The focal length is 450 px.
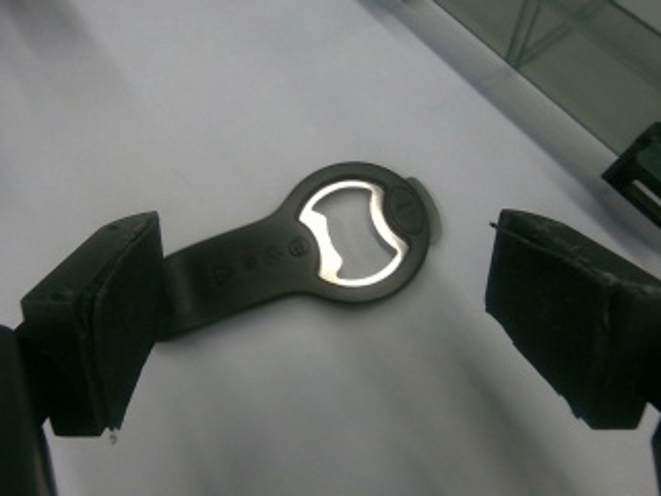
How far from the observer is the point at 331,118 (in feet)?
0.517

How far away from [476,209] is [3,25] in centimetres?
23.1

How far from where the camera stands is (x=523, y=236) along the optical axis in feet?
0.297

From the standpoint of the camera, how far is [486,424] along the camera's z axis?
0.123 m

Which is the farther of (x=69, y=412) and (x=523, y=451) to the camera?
(x=523, y=451)

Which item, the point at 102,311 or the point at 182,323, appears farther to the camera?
the point at 182,323

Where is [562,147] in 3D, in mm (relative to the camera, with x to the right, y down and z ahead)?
(71, -31, 143)

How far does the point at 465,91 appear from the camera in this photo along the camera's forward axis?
153 millimetres

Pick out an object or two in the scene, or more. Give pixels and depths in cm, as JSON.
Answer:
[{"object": "opener", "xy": [312, 249], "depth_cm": 13.7}]

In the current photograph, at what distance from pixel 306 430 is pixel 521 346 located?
65mm

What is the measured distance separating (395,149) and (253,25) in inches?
3.20

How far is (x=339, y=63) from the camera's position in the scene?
164mm

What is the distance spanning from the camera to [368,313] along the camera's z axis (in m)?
0.136

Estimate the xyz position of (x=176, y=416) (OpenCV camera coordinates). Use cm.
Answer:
(-4.7, 5.1, 13.3)

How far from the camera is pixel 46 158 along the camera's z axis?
0.171 m

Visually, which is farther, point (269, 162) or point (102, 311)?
point (269, 162)

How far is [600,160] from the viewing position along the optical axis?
0.141m

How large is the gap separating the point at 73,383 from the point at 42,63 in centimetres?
18.5
